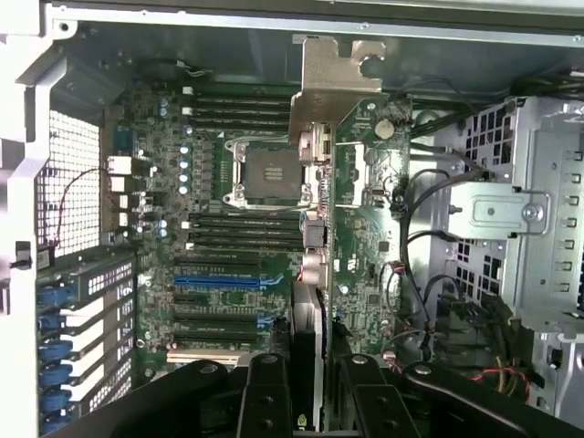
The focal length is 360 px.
Hey, which is nearer the camera, pixel x=546, y=75 or the motherboard at x=220, y=274? -> pixel x=546, y=75
Along the camera's viewing axis, how much farther is pixel x=52, y=33 than pixel x=142, y=396? -> 136 millimetres
